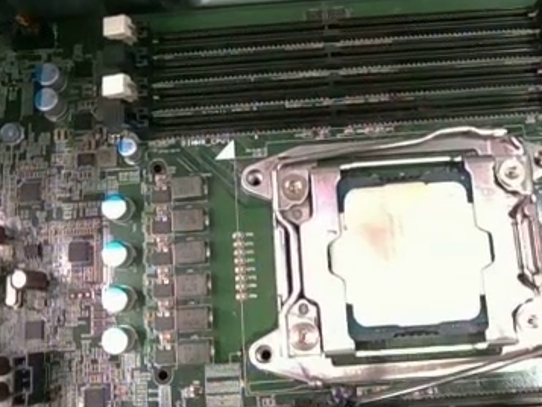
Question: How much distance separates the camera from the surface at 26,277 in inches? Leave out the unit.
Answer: 7.4

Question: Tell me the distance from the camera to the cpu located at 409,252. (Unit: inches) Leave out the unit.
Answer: 7.3

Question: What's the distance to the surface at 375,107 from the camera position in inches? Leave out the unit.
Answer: 7.9

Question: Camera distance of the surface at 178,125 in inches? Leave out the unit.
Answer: 7.9

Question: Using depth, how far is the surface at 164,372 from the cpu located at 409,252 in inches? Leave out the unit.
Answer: 3.4

